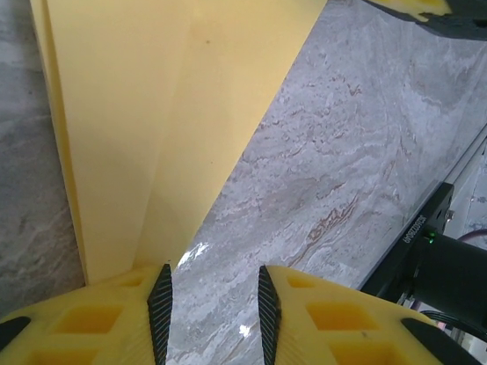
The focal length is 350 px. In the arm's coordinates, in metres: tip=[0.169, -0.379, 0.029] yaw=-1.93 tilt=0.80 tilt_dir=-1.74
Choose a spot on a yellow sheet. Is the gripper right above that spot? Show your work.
Yellow sheet: at (177, 37)
Spot straight below the gripper: (179, 261)
Gap right in the image: about 0.001 m
Gap up in the image: about 0.063 m
Image right, in the arm's axes = (cos(yaw), sin(yaw)) = (cos(-1.93), sin(-1.93)) = (-0.352, -0.936)
Image up, in the arm's axes = (-sin(yaw), cos(yaw)) = (0.936, -0.352)
Move = gap right * image right + gap up * image up = 0.001 * (-0.352, -0.936) + 0.063 * (0.936, -0.352) = (0.059, -0.023) m
Goal = tip + move = (0.169, -0.379) + (0.059, -0.023) = (0.228, -0.402) m
Distance to move = sqrt(0.059^2 + (-0.023)^2) = 0.063 m
Lined up (within 0.02 m)? 0.063 >= 0.02, so no
